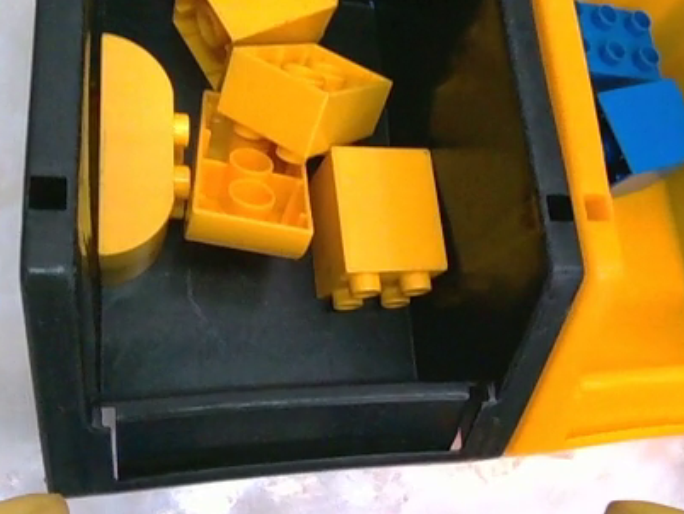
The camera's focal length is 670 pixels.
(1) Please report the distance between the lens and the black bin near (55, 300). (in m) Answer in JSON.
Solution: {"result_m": 0.12}
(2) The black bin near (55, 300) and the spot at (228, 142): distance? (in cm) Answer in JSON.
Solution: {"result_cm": 9}
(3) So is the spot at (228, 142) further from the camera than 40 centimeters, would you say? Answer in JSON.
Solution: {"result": false}
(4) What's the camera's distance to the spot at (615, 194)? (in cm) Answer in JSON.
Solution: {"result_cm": 26}
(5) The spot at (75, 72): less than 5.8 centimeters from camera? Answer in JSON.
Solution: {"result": false}
